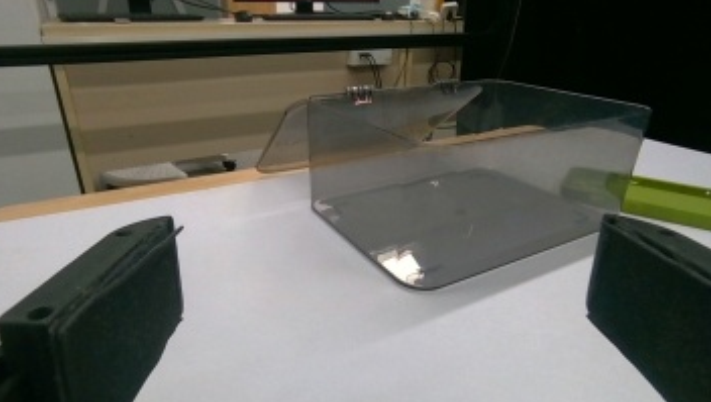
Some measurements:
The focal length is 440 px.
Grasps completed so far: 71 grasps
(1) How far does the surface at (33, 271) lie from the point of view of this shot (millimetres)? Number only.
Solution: 291
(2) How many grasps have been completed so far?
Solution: 71 grasps have been completed so far.
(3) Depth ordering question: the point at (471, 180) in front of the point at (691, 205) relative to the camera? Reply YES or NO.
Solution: YES.
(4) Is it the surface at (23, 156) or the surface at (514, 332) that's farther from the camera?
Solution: surface at (23, 156)
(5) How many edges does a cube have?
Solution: A cube has 12 edges.
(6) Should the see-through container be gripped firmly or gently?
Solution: Gently
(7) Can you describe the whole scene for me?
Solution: A see-through grey plastic container with its lid open sits on a white tabletop, with a green object to its right. Two dark gripper fingers reach in from the left and right edges. Behind the table there is a beige panel with some cables and a dark area on the right.
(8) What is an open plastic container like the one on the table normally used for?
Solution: It is normally used for storing or holding things.
